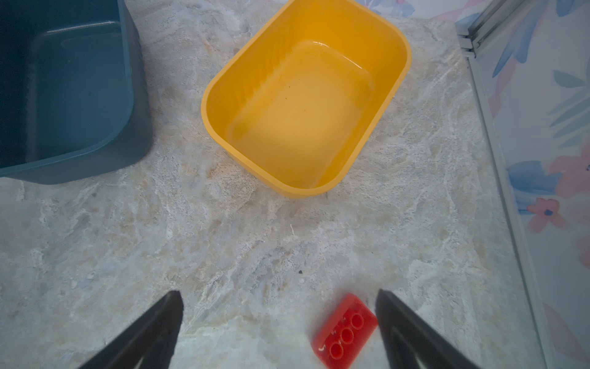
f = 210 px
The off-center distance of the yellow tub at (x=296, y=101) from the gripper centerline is 2.5 centimetres right.
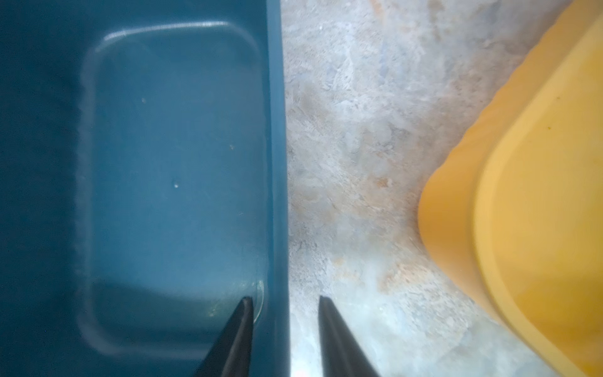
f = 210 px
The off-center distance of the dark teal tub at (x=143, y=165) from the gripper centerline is 10.0 centimetres left.
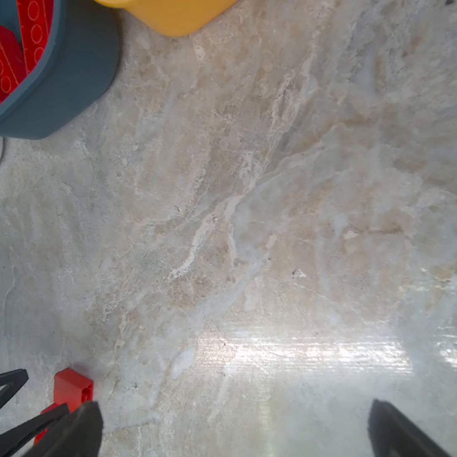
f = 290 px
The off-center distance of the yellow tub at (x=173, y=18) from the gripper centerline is 3.7 centimetres left.
